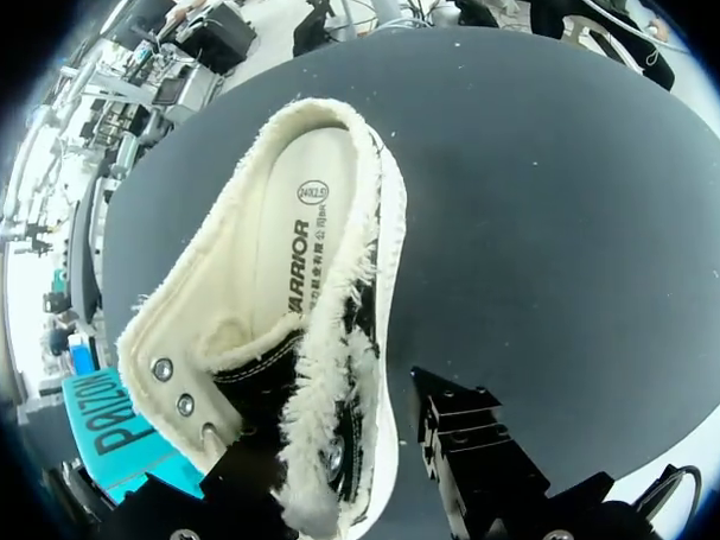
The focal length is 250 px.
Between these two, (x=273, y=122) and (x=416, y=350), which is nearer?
(x=273, y=122)

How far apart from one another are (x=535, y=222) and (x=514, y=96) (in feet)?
0.277

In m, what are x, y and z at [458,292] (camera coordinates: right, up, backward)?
(0.048, -0.011, -0.116)

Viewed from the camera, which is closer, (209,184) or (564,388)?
(564,388)

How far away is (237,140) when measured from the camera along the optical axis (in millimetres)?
171

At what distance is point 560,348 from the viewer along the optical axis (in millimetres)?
96

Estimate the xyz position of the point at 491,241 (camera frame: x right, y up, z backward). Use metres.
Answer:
(0.065, 0.015, -0.112)

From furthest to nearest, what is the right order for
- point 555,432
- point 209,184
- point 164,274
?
point 164,274
point 209,184
point 555,432

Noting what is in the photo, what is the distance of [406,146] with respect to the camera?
127 mm

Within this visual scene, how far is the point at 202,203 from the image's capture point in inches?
7.10

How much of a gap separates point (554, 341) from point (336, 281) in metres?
0.116

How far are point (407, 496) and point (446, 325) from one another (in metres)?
0.129

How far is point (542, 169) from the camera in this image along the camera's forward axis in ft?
0.334

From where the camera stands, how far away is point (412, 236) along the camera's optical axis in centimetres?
12.5

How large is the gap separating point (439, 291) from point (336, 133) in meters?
0.088

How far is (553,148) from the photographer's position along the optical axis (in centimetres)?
9.9

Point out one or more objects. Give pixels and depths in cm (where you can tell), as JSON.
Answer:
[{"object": "shoe", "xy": [343, 348]}, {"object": "cream insole", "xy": [297, 245], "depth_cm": 10.4}]

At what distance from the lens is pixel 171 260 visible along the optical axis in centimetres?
19.5
